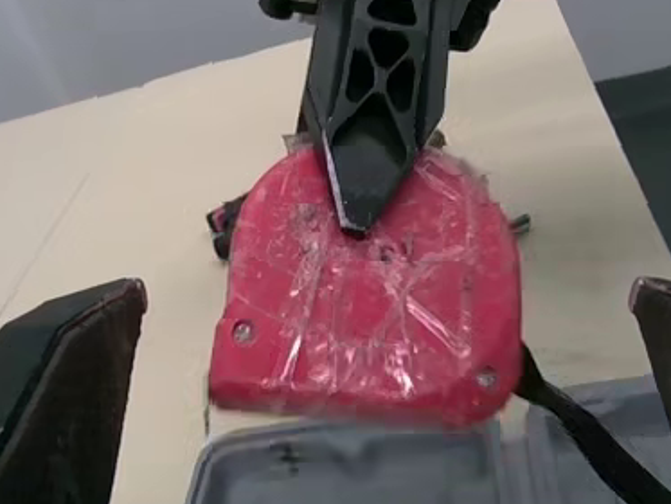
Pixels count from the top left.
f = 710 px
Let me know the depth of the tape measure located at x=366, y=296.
122 mm

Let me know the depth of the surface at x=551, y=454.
240 mm

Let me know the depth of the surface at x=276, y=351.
116 mm

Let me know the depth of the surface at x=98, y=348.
83 mm

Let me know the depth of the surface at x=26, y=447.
64 mm

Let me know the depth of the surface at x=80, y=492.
75 mm

